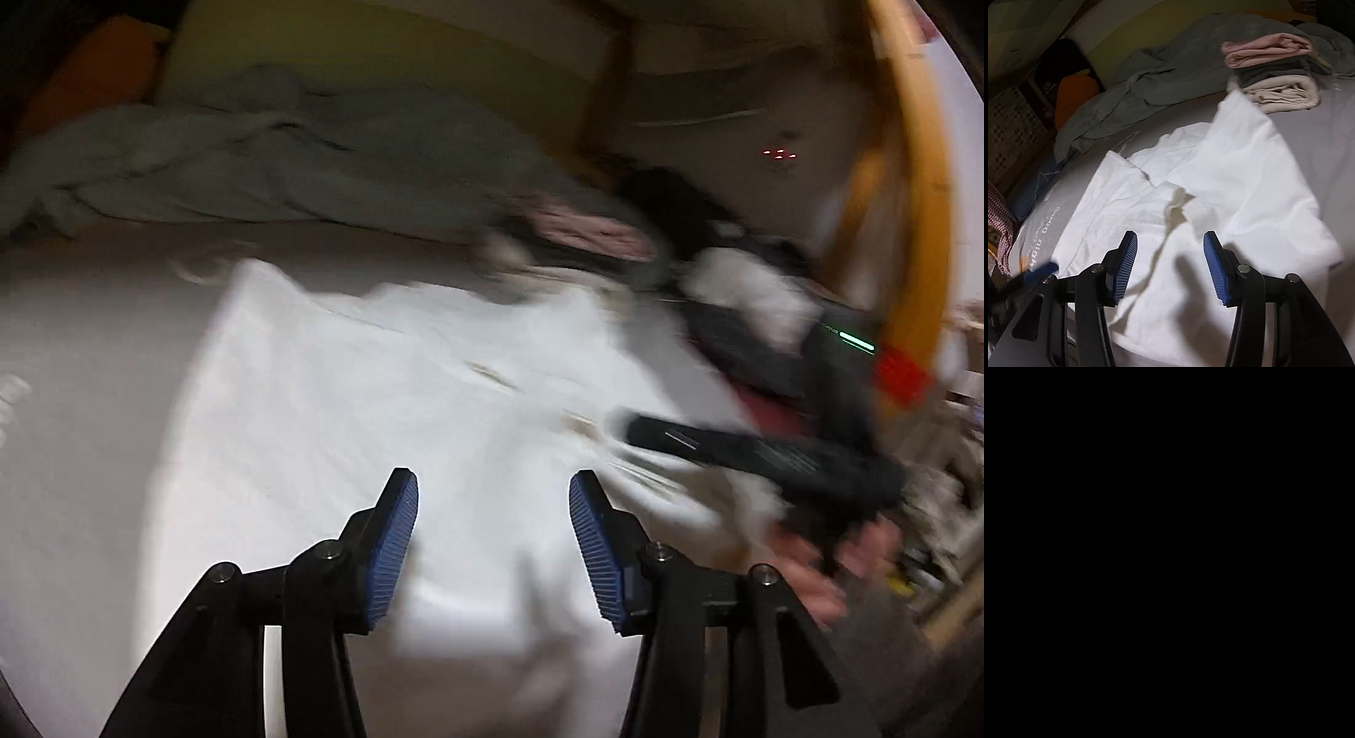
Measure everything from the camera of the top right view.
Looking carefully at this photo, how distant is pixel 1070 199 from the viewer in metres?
0.419

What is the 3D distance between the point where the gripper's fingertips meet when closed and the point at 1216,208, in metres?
0.058

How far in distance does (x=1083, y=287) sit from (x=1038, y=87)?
1.652 m

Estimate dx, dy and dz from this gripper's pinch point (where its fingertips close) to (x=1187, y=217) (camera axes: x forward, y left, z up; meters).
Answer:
(0.037, -0.015, 0.009)

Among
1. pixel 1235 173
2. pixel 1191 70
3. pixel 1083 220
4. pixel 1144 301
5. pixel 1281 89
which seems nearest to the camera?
pixel 1144 301

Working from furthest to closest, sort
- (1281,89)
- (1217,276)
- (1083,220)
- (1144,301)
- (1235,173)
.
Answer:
(1083,220) → (1281,89) → (1235,173) → (1144,301) → (1217,276)

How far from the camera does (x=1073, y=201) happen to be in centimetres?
39.9

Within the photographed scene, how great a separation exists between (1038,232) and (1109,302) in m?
0.507

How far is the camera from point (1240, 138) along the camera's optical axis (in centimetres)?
18.3

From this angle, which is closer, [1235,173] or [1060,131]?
[1235,173]

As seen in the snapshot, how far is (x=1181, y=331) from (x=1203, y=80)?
53.8cm

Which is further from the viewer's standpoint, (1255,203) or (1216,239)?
(1255,203)

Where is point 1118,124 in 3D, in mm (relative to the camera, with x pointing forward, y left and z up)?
(676, 220, 247)

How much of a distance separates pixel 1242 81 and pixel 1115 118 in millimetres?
581

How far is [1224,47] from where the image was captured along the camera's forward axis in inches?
8.38

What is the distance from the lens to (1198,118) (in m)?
0.364

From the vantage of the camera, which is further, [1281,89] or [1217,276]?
[1281,89]

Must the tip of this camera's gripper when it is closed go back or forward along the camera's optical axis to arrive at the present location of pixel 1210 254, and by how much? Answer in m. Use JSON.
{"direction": "back", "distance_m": 0.030}

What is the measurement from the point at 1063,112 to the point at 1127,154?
915mm

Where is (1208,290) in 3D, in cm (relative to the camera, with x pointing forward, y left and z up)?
(11.7, -3.0, -8.5)

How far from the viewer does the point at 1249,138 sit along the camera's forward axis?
6.85 inches

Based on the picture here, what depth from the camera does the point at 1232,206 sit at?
153 mm

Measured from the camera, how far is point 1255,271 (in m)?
0.070

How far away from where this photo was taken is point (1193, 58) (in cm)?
58.9

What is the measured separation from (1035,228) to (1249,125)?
631mm

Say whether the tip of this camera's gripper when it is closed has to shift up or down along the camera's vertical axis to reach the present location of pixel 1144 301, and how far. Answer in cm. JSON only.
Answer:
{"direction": "down", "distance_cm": 6.8}

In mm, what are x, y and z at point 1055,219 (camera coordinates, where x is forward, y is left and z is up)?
(390, 320, -95)
